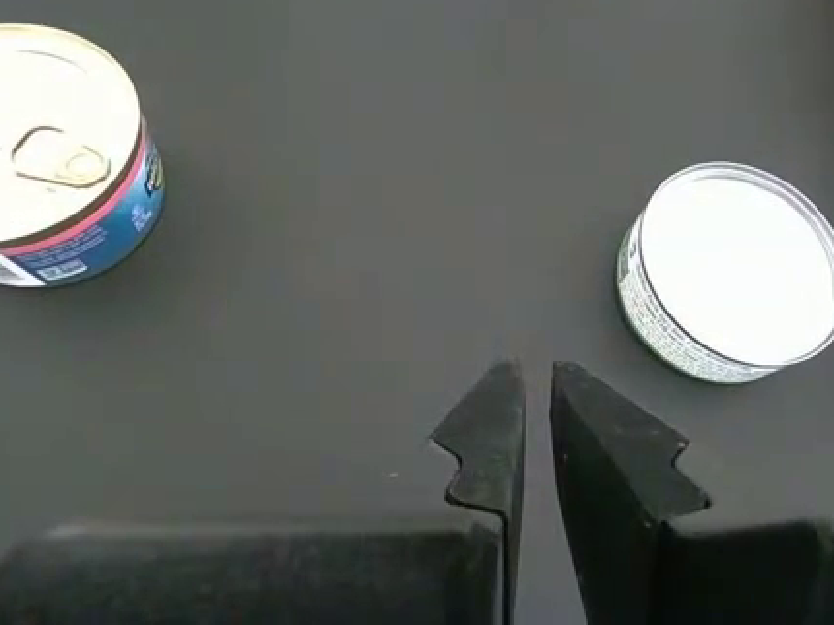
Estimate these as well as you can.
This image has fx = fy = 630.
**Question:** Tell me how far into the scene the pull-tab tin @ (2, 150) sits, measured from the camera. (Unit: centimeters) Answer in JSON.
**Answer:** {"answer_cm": 20}

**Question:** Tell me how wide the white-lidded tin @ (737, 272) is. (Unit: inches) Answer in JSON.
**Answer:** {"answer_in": 3}

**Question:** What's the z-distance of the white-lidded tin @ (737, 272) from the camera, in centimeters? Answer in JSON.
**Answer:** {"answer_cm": 24}

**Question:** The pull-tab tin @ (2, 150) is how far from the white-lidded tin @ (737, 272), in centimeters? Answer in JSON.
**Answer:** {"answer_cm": 26}

